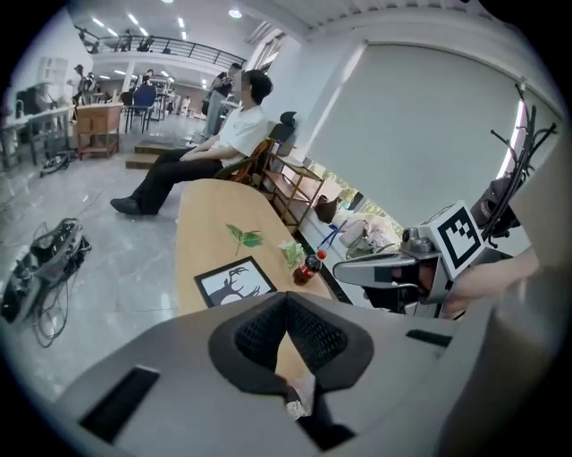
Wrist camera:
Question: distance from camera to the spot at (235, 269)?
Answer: 41.1 centimetres

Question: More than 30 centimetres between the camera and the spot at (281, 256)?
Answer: Yes

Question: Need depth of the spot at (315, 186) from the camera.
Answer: 141.8 centimetres

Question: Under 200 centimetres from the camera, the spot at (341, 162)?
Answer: Yes

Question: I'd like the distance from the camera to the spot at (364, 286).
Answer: 15.0 centimetres

